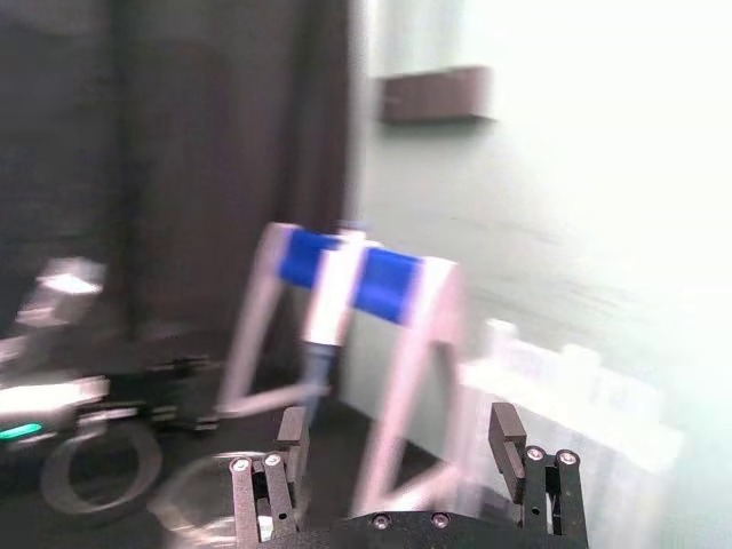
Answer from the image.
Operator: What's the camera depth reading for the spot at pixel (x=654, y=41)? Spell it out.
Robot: Sixty-one centimetres.
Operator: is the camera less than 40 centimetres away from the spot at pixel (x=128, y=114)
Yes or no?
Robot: No.
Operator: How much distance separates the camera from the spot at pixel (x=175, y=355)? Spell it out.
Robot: Eighty-three centimetres.
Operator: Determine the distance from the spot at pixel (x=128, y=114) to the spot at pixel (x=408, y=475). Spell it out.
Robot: Seventy-three centimetres.
